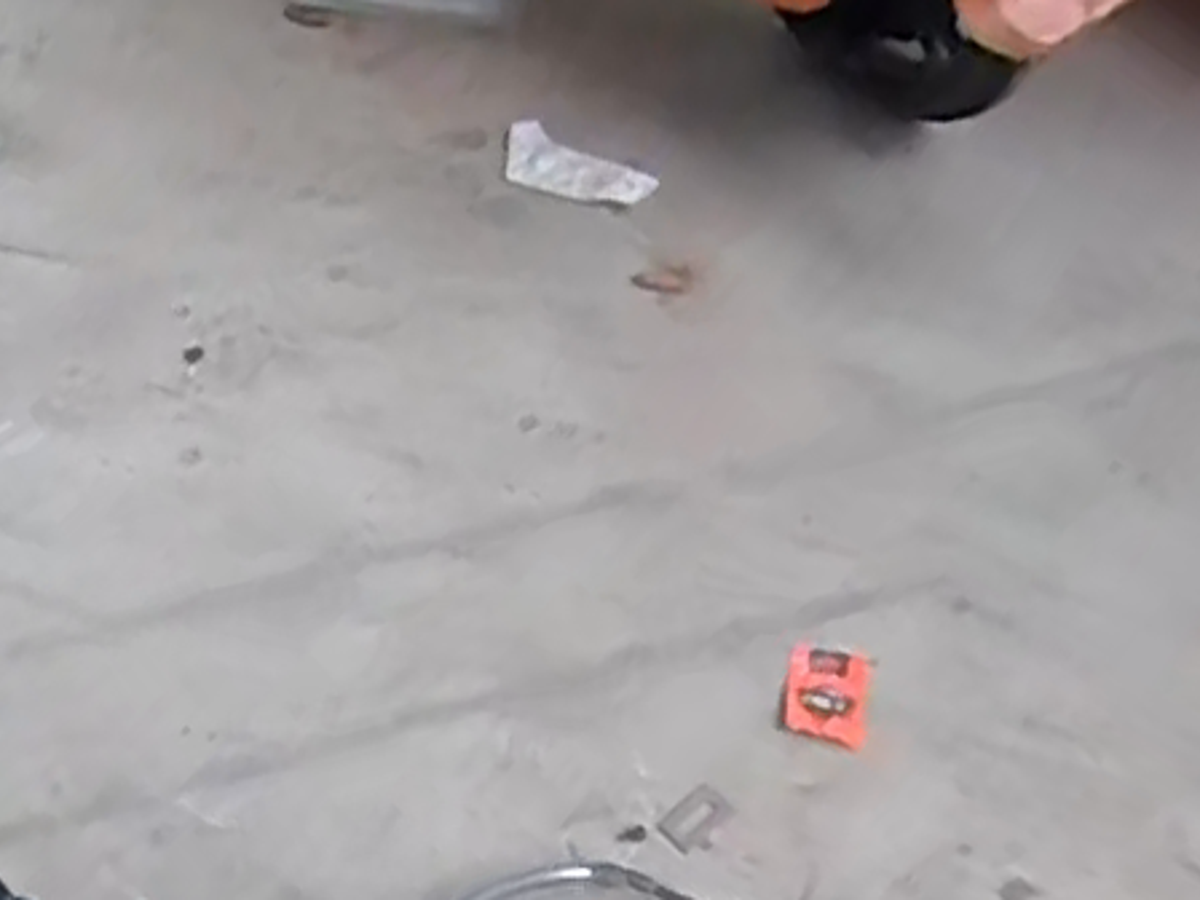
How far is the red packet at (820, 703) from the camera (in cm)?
102.0
